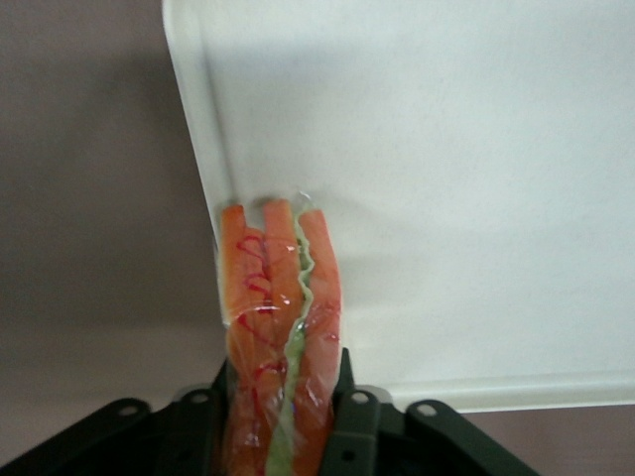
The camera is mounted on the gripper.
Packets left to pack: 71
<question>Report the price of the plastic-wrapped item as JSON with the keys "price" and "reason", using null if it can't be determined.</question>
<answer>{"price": null, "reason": "The photo shows no readable price, so it can't be told from the image."}</answer>
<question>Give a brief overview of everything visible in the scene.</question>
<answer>A black gripper reaches in from the bottom edge, with a clear plastic packet of orange sticks and a pale green strip between its jaws. The packet has red markings on it and overlaps the edge of a pale, off-white tray. The rest of the tray that can be seen looks empty.</answer>
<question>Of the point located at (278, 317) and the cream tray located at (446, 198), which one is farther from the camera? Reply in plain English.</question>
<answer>I think the cream tray.</answer>
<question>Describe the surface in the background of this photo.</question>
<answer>The background is a plain, dull brownish-grey surface.</answer>
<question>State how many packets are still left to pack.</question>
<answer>There are 71 packets left to pack.</answer>
